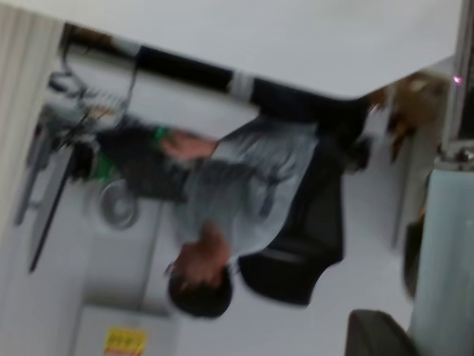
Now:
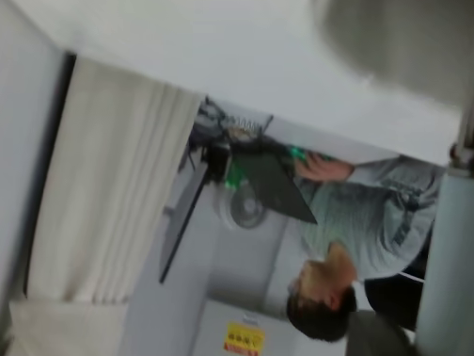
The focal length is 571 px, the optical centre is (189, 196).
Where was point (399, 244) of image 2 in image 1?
[264, 218]
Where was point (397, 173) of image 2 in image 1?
[258, 147]
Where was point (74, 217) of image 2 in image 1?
out of view
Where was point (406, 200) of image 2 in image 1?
[268, 174]
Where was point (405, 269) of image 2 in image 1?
[272, 246]
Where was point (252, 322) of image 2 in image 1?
[132, 325]
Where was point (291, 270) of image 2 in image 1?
[167, 268]
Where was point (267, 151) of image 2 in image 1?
[134, 134]
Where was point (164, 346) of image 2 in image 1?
out of view
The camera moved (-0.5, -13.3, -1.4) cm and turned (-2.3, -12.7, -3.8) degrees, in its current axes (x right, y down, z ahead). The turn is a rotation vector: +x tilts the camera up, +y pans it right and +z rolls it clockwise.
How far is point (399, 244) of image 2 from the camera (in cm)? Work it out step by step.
Match in image 1: (264, 218)
Lens distortion: small
Without the rotation = (264, 218) rotated by (2.3, 12.7, 3.8) degrees = (398, 205)
Disparity in y = 205 − 244 = -39 px
Pixels from centre = 205 − 196 = 9 px
Depth = (focal length × move down − pixels from centre × move ahead) / disparity = (571 × (-13.3) − 9 × (-1.4)) / (-39) = (-7594.3 − (-12.6)) / (-39) = -7581.7 / (-39) = 194.4 cm
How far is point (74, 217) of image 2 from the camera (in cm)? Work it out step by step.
Match in image 1: out of view, so can't triangulate
Depth by eye ≈ 82.0 cm
